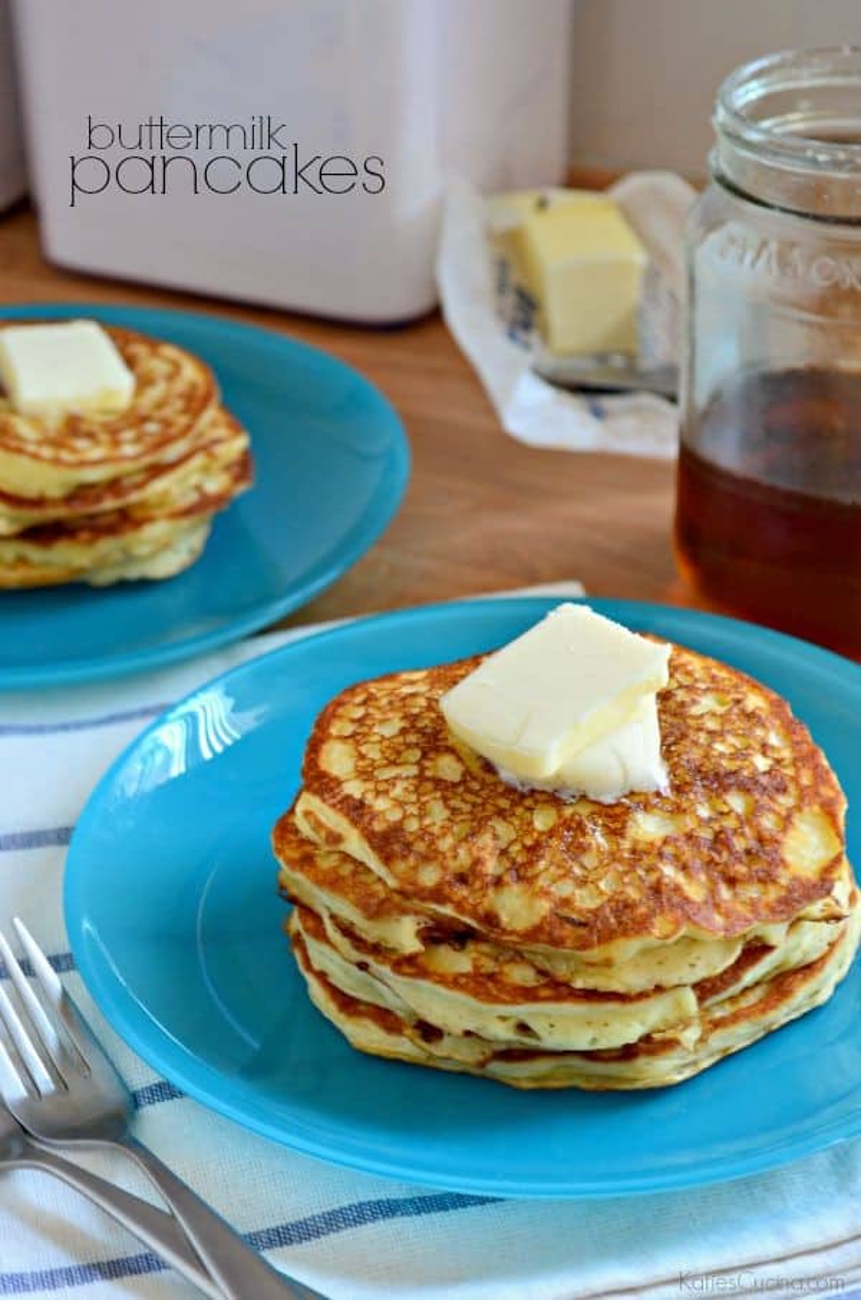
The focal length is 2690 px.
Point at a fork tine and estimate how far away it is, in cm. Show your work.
Position in the image: (56, 999)
Endpoints: (16, 917), (88, 1072)
Size in the image = sqrt((88 - 16)**2 + (1072 - 917)**2) = 171 px
Actual size ~ 3.4 cm
Depth = focal length * actual size / size in the image = 2690 * 3.4 / 171 = 53.5 cm
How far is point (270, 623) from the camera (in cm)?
66.5
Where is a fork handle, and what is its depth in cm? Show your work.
Position in the image: (126, 1214)
Endpoints: (26, 1142), (223, 1293)
Size in the image = sqrt((223 - 26)**2 + (1293 - 1142)**2) = 248 px
Actual size ~ 4.4 cm
Depth = focal length * actual size / size in the image = 2690 * 4.4 / 248 = 47.7 cm
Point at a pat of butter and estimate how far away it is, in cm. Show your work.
Position in the image: (556, 693)
Endpoints: (461, 739), (667, 647)
Size in the image = sqrt((667 - 461)**2 + (739 - 647)**2) = 226 px
Actual size ~ 4.4 cm
Depth = focal length * actual size / size in the image = 2690 * 4.4 / 226 = 52.4 cm
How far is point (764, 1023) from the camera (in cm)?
51.2
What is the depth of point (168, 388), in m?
0.709
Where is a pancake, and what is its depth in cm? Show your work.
Position in the image: (584, 848)
Endpoints: (300, 797), (843, 840)
Size in the image = sqrt((843 - 300)**2 + (840 - 797)**2) = 545 px
Actual size ~ 10.4 cm
Depth = focal length * actual size / size in the image = 2690 * 10.4 / 545 = 51.3 cm
